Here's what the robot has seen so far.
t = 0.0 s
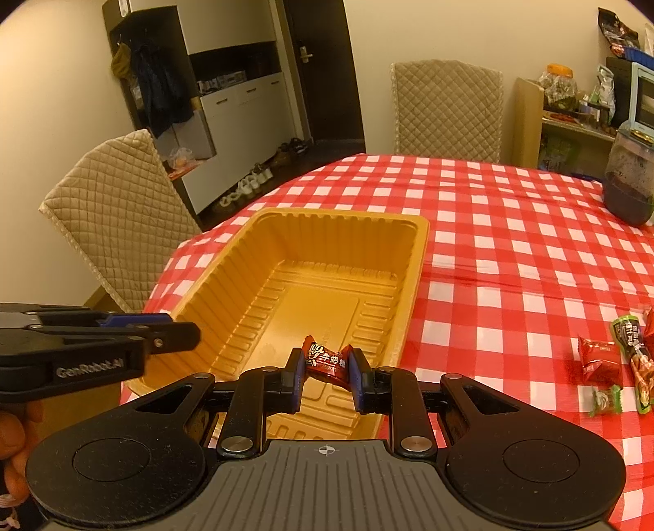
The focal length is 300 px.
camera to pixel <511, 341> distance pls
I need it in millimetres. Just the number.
257
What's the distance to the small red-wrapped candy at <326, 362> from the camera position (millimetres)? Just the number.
133
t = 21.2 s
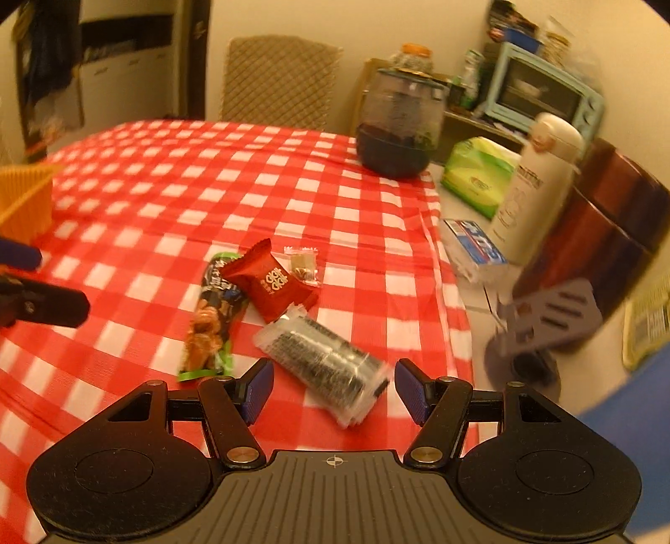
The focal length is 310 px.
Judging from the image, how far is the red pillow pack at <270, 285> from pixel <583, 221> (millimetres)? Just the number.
269
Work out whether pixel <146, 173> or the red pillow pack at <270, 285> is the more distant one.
pixel <146, 173>
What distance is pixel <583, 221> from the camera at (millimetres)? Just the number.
202
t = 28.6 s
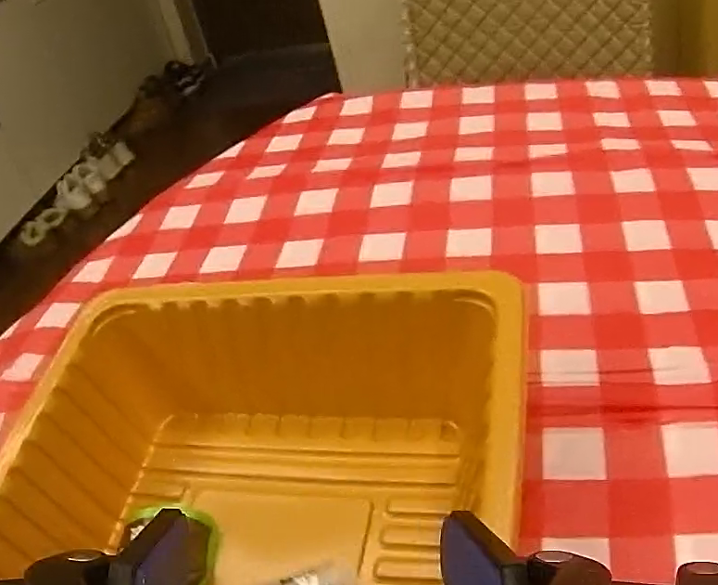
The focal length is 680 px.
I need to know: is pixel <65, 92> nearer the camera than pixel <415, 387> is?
Nope.
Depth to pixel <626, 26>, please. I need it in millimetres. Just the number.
1044
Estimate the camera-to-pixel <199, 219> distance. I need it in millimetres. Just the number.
517
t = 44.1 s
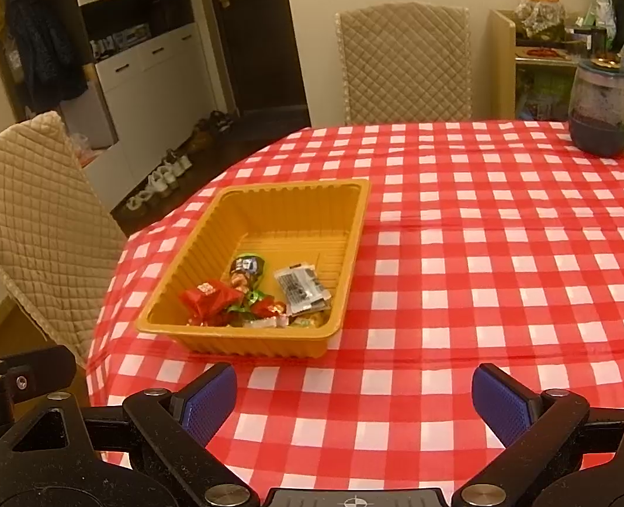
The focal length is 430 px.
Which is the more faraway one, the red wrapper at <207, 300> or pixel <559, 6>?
pixel <559, 6>
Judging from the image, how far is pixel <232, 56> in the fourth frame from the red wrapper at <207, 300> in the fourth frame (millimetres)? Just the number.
3309
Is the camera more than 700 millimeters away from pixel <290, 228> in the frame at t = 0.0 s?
Nope.
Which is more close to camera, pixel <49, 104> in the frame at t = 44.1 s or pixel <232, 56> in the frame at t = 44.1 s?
pixel <49, 104> in the frame at t = 44.1 s
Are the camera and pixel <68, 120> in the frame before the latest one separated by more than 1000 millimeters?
Yep.
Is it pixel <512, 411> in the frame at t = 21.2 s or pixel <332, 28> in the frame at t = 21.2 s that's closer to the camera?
pixel <512, 411> in the frame at t = 21.2 s
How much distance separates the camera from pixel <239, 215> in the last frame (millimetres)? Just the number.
618
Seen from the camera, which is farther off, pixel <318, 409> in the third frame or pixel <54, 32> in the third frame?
pixel <54, 32> in the third frame
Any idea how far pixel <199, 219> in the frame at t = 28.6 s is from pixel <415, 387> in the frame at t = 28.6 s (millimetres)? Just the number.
270
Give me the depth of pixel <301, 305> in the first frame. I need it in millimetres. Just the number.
340
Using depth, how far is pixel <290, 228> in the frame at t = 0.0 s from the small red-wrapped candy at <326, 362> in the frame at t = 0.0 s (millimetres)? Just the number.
269
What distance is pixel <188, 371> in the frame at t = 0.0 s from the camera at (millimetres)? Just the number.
271
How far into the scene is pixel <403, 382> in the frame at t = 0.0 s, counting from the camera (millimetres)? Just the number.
87
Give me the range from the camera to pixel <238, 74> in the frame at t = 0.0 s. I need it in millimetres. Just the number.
2224
